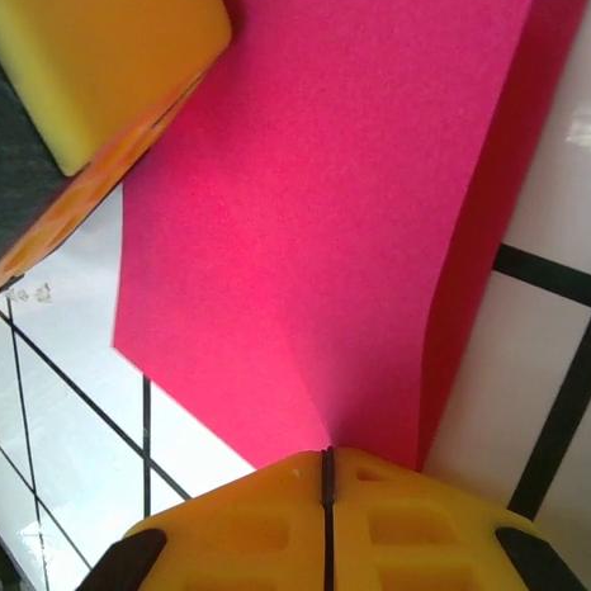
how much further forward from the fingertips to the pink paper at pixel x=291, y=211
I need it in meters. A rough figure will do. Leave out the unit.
0.02

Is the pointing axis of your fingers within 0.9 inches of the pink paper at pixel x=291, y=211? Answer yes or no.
no

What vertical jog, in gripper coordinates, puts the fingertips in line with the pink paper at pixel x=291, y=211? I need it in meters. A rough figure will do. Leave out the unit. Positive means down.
-0.05

